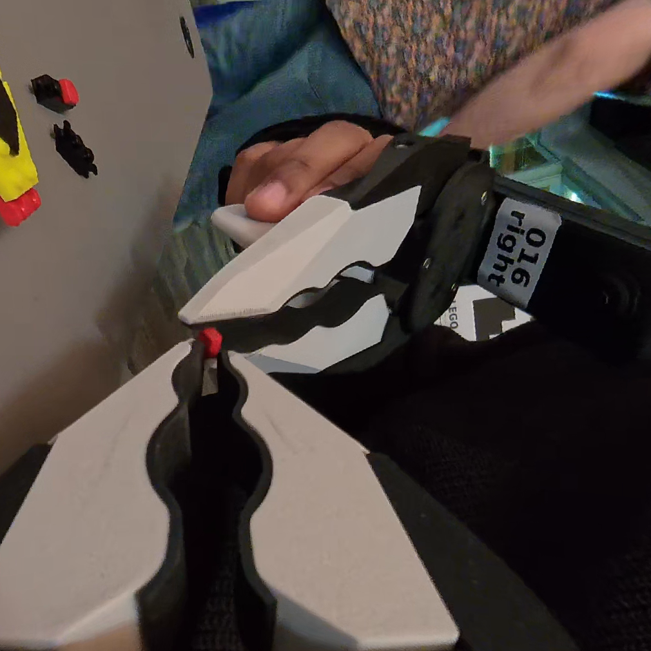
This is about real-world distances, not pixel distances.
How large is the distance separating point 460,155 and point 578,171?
4094 mm

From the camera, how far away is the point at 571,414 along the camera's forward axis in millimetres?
287

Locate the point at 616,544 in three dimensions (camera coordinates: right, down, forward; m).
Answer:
(0.108, 0.087, 0.217)

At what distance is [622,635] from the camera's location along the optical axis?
18.8 cm

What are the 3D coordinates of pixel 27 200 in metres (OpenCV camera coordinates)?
(-0.080, -0.033, 0.131)

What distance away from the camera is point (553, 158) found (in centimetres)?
440.3

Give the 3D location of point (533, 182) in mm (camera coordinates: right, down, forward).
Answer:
(1378, -947, 4289)

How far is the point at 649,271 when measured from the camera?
0.207 meters

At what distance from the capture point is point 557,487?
248 millimetres

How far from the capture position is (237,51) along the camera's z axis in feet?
3.316

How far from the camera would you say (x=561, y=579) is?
0.210m

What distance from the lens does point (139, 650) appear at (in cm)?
6.0

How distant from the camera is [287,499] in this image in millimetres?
82
